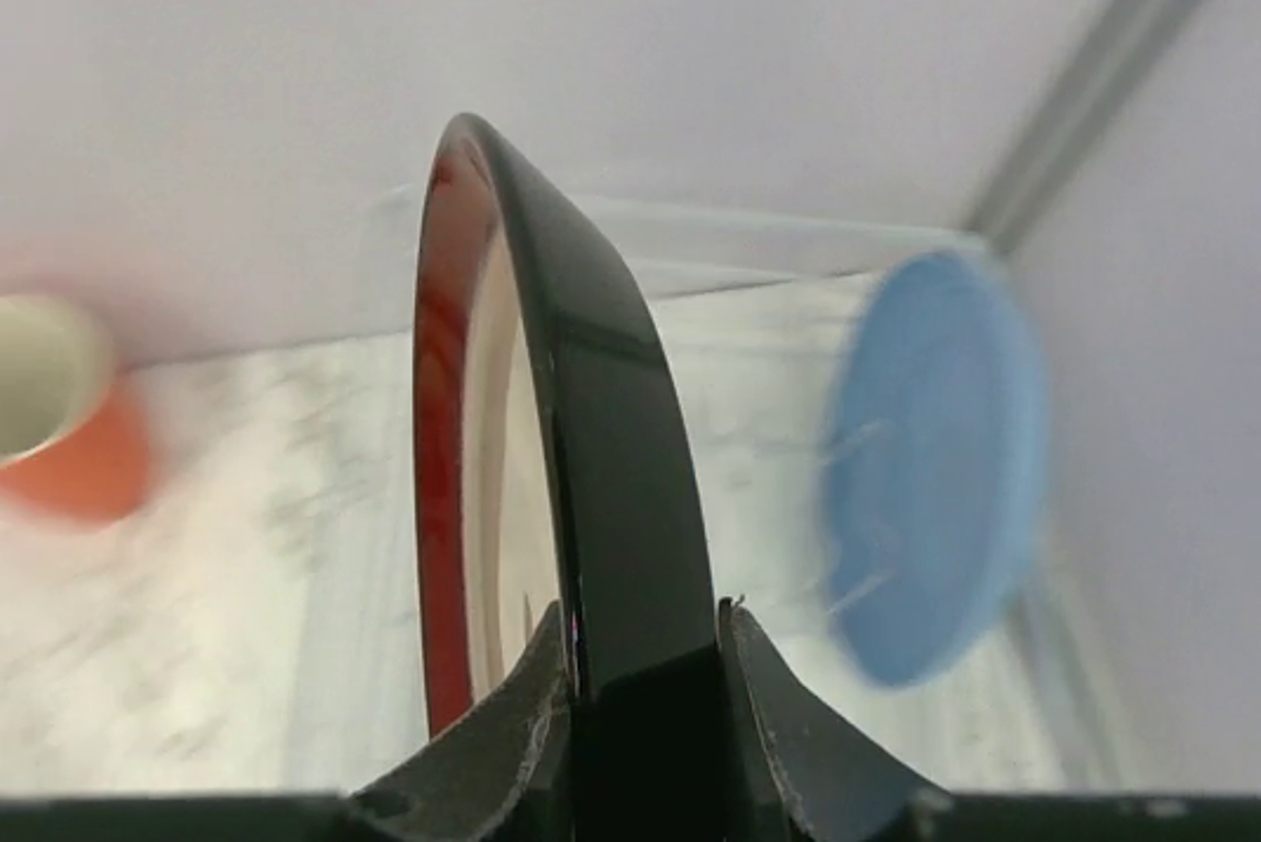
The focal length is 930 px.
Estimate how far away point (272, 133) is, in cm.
38.8
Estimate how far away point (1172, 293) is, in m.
0.45
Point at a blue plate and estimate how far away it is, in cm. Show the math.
Position in the image: (941, 416)
Endpoints: (935, 253), (935, 671)
Span in pixels = 671 - 253 = 418 px
Real span ≈ 18.1 cm
Depth = focal length · real span / span in pixels = 930 · 18.1 / 418 = 40.3 cm
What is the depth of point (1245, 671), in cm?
44.4
